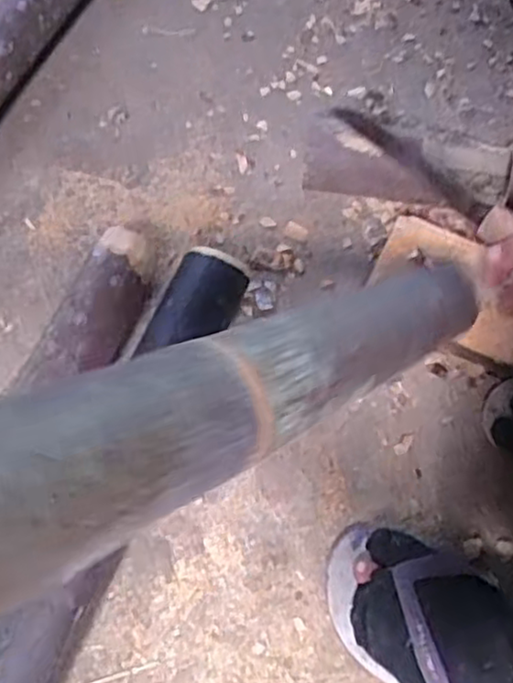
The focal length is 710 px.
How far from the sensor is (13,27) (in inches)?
30.18

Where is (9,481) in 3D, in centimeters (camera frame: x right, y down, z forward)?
(-7.5, 4.2, 22.3)

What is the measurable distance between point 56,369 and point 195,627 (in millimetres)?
248

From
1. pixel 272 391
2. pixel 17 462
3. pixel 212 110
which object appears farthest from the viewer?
pixel 212 110

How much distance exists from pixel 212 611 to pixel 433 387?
0.29 metres

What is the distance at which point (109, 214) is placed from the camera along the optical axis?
0.76 meters

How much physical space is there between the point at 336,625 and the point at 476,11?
71.3 cm

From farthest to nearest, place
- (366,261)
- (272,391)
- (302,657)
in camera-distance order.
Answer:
(366,261), (302,657), (272,391)

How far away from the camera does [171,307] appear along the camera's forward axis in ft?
2.12

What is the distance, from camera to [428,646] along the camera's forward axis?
0.57 m

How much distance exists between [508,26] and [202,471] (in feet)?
2.51

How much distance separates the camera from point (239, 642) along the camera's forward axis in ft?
2.00

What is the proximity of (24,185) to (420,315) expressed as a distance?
481mm

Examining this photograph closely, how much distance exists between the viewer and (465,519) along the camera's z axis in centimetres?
64.2

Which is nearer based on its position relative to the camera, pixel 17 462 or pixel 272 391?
pixel 17 462

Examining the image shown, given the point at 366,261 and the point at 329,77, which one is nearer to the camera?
the point at 366,261

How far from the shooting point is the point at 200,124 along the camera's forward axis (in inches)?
31.32

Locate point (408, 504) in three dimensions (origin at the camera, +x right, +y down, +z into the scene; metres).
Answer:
(0.139, 0.148, 0.649)

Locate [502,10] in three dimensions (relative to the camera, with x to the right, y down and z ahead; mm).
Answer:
(302, -407, 832)

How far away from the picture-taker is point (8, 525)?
21.7 centimetres

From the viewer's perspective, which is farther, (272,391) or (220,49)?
(220,49)

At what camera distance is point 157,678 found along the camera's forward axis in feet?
1.98

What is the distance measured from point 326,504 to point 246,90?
47.7 centimetres
